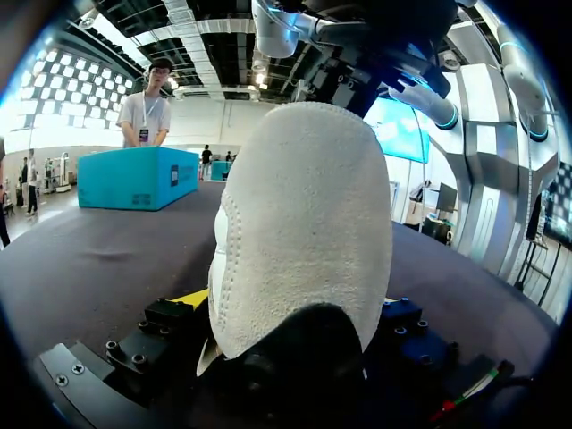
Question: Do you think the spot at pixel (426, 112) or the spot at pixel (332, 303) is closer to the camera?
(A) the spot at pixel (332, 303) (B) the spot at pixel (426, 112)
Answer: A

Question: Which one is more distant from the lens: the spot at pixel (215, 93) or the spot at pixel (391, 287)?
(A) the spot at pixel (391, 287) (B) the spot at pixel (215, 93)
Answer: B

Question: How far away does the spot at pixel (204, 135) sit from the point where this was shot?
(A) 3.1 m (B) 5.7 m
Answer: B

